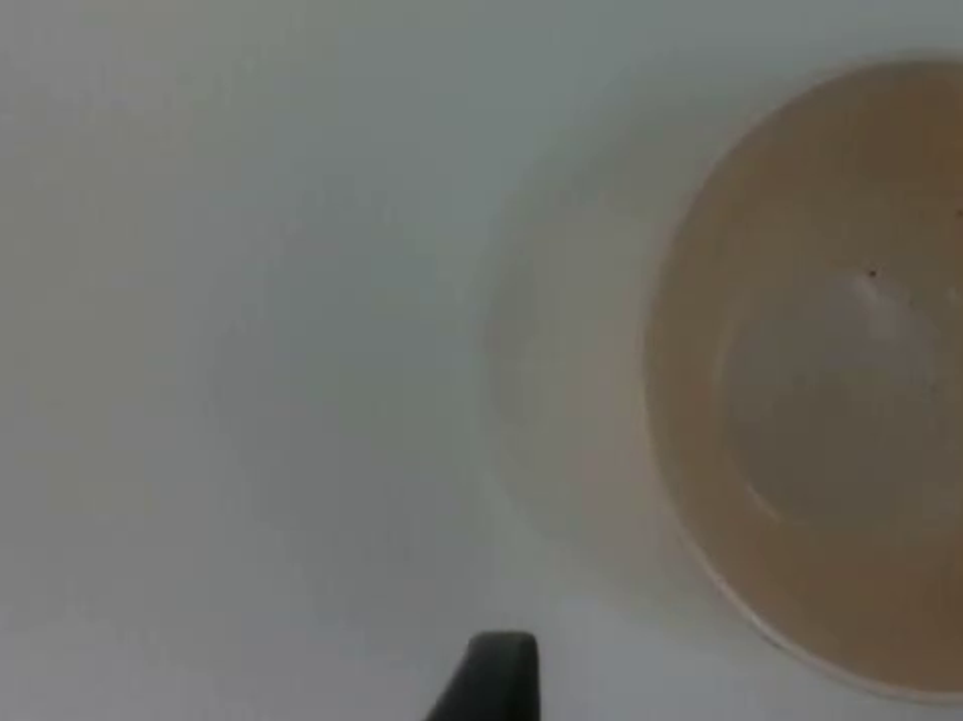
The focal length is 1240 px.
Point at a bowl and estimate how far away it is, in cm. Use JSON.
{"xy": [927, 357], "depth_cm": 34.5}
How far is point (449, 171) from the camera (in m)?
0.327
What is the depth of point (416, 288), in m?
0.321
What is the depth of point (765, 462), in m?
0.333
